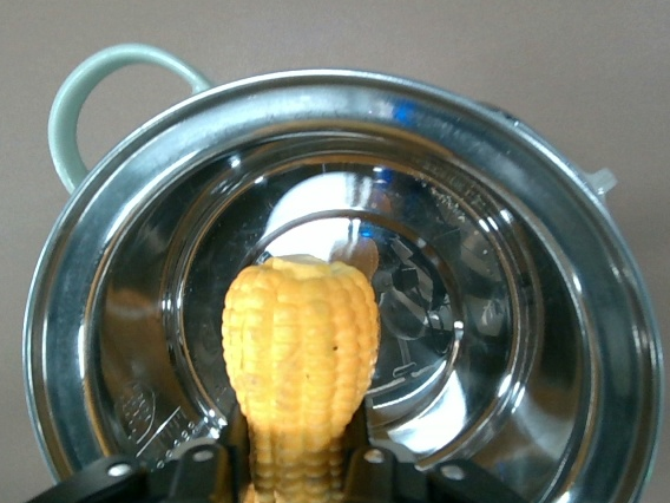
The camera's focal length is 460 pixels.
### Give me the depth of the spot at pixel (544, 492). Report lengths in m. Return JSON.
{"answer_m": 0.169}

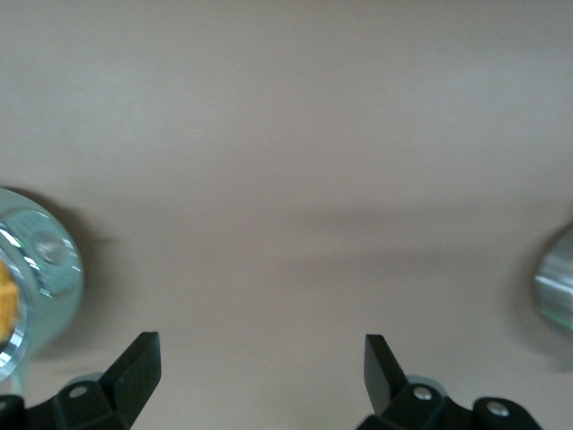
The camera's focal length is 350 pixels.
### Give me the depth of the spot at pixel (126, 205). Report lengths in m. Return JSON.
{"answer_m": 0.509}

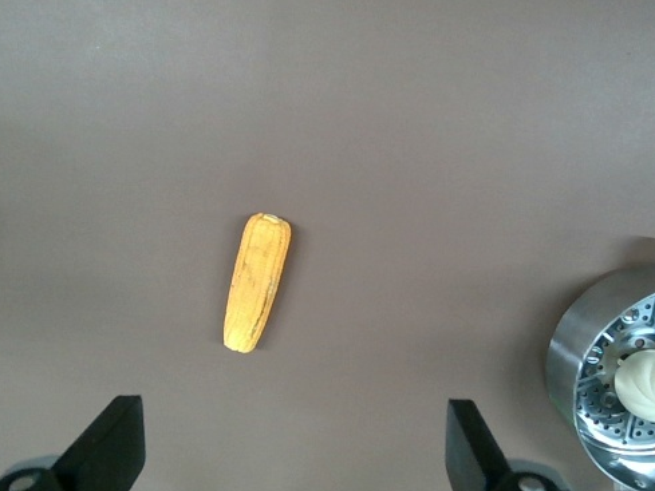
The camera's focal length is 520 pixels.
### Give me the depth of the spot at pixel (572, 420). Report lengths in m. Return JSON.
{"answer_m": 0.546}

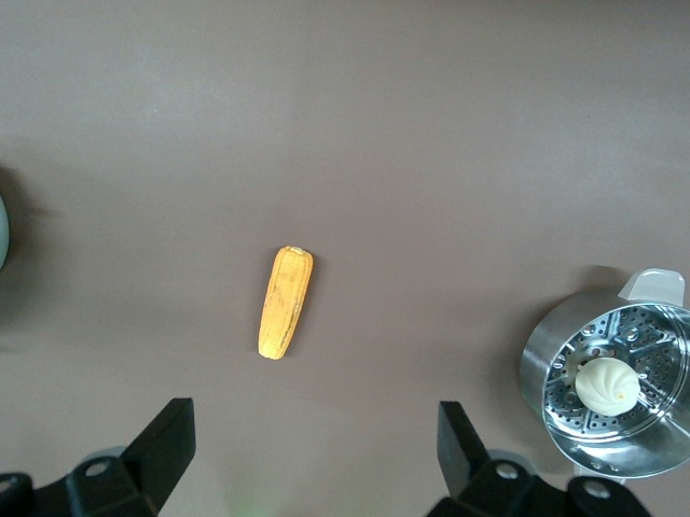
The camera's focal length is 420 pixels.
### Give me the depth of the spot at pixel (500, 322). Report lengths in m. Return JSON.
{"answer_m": 0.583}

